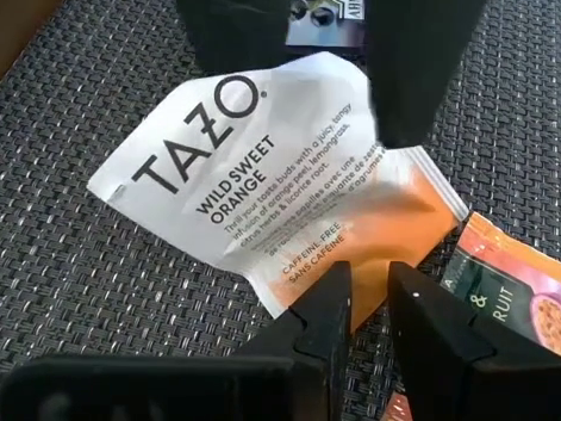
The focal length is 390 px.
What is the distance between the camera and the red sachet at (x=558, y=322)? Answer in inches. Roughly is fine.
4 inches
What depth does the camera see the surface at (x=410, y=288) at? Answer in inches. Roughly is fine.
3 inches
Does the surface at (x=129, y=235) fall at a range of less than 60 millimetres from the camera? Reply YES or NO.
NO
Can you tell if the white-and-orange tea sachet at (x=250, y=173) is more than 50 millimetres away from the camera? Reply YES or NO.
YES
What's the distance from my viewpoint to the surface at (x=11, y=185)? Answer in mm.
118 millimetres
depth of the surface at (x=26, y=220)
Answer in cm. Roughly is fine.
11 centimetres
